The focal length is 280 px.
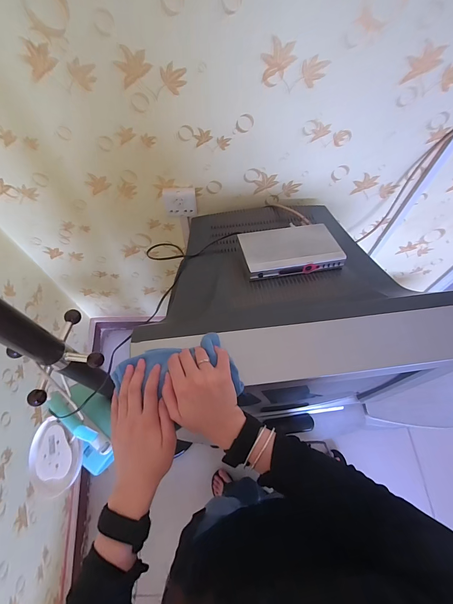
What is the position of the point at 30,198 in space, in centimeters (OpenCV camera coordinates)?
(-54.2, -28.6, 77.6)

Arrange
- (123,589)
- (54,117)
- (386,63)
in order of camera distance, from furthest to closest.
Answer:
(54,117) → (386,63) → (123,589)

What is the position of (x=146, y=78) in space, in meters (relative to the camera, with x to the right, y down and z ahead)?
(-0.153, -0.427, 0.537)

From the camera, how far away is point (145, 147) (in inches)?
25.68

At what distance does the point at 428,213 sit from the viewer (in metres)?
0.84

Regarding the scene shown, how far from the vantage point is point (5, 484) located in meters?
0.76

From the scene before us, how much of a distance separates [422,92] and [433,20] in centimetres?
10.7

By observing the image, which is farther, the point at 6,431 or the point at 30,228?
the point at 30,228

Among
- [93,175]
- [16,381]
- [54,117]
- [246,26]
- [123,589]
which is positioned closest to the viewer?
[123,589]

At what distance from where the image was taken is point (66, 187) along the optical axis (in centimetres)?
75.0

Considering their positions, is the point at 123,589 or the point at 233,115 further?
the point at 233,115

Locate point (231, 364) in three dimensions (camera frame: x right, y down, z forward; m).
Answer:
(0.007, 0.086, 0.387)

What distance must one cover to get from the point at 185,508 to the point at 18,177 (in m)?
1.48

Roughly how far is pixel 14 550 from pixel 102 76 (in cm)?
117.4

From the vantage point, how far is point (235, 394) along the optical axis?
1.268 ft

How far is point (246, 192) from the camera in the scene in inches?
30.28

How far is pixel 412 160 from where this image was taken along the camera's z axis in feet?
2.24

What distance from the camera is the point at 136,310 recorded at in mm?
1370

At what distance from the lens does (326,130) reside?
2.049 ft

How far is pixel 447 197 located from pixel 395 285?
0.42 meters

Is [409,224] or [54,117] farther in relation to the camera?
[409,224]

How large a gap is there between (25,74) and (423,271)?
4.241 feet

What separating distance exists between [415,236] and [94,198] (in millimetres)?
1002
